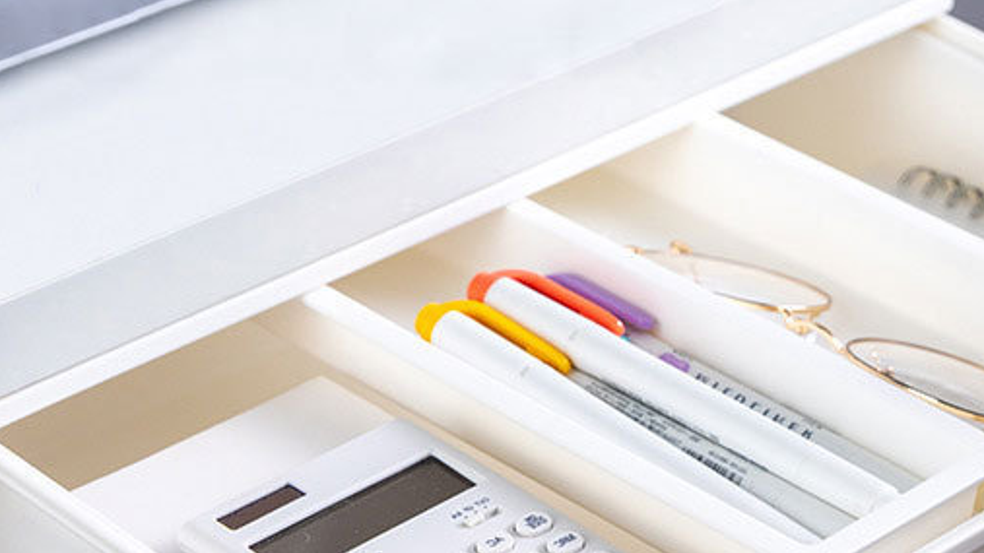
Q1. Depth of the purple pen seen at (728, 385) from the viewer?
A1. 95.8 centimetres.

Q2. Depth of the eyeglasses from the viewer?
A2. 97.6 centimetres.

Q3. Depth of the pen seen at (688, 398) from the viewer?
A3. 92.7 centimetres.

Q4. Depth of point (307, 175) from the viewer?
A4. 83.1 centimetres.

